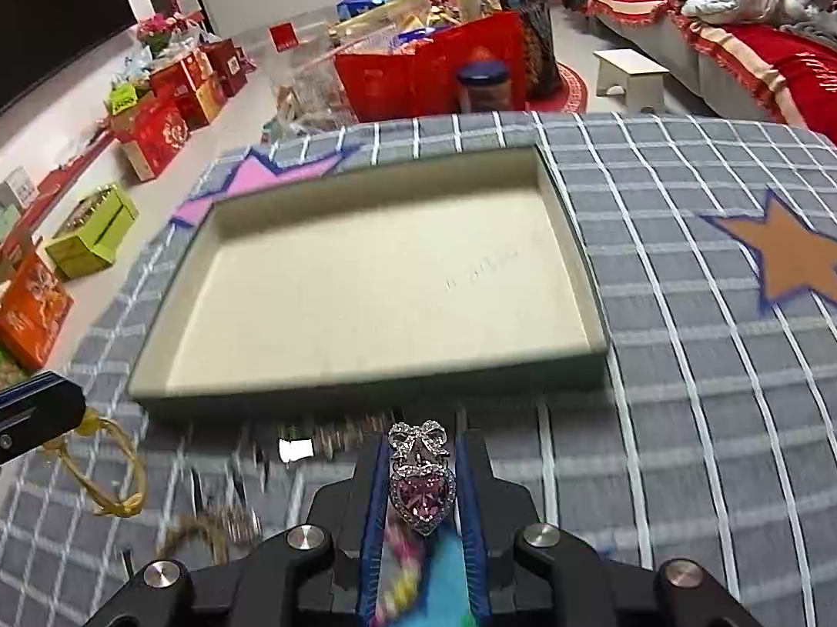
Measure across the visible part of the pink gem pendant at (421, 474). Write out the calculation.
True span: about 3.1 cm
Edge pixels: (421, 425), (421, 535)
Span in the image = 535 - 425 = 110 px
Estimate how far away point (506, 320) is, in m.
0.282
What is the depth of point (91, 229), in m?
1.458
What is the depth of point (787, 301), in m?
0.248
